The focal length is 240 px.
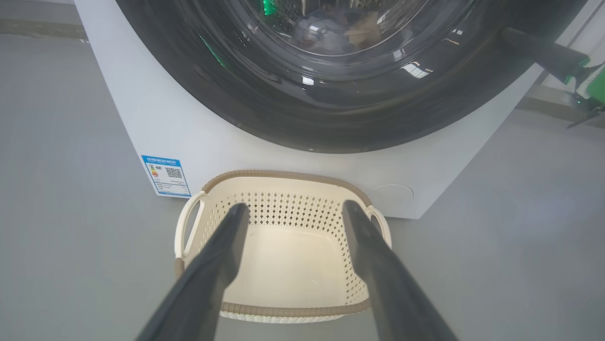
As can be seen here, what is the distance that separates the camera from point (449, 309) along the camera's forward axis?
42.6 cm

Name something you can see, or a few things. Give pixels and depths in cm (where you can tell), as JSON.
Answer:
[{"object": "clothes", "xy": [332, 32]}, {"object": "washing machine", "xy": [149, 125], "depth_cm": 36.5}]

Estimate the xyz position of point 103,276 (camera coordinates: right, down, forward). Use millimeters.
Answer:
(-326, 174, 388)

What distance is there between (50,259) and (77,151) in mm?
274

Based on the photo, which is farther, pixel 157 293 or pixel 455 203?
pixel 455 203

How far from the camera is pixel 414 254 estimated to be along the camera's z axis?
0.50m

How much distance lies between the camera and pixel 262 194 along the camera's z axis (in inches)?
17.56

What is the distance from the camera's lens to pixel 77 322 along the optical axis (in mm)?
338

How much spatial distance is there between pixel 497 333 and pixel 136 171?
78.1cm

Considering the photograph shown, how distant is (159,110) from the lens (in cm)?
34.3

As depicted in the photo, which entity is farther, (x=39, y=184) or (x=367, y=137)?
(x=39, y=184)

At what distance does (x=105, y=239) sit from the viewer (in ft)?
1.42

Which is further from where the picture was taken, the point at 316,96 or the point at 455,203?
the point at 455,203

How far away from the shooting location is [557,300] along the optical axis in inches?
18.13

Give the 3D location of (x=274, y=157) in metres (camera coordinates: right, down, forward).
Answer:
(-0.047, -0.021, 0.407)

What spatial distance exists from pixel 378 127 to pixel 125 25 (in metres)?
0.32

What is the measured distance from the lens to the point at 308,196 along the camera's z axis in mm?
455

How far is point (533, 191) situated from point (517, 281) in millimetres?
380
